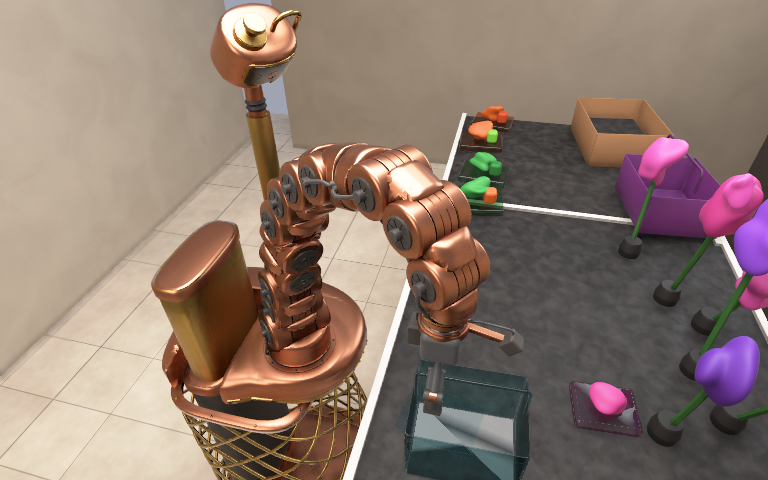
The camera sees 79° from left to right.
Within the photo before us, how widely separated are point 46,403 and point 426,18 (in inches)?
117.20

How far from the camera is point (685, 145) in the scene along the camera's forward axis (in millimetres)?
1465

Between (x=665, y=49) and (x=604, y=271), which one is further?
(x=665, y=49)

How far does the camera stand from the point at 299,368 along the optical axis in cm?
111.2

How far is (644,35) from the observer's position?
110.69 inches

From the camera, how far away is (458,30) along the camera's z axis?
305.5cm

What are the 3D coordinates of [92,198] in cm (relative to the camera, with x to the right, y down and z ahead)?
(-159.4, -22.7, 255.5)

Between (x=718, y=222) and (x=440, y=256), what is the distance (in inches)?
41.22

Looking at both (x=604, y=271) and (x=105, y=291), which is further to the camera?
(x=105, y=291)

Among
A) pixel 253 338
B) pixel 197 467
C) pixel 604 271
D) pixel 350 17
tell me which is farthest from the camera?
pixel 350 17

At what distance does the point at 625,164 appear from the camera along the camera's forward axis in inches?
76.20

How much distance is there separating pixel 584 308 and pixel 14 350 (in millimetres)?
2544

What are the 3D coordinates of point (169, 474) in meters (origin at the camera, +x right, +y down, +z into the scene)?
(-0.836, 0.914, 1.821)

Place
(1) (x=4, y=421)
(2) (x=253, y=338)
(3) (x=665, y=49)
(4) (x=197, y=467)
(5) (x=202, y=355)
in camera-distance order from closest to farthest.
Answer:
(5) (x=202, y=355)
(2) (x=253, y=338)
(4) (x=197, y=467)
(1) (x=4, y=421)
(3) (x=665, y=49)

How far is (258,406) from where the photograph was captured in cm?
136.3

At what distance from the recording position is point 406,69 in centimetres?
329.7

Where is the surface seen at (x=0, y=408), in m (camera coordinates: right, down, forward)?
(-1.690, 0.743, 2.059)

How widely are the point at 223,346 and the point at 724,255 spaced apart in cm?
172.0

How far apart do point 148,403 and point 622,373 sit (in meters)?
1.902

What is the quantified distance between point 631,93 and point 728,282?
186.8 centimetres

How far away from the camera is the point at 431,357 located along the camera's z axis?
24.49 inches

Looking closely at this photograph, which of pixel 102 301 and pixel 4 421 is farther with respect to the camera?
pixel 102 301

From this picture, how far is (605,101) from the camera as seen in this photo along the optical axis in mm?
2402
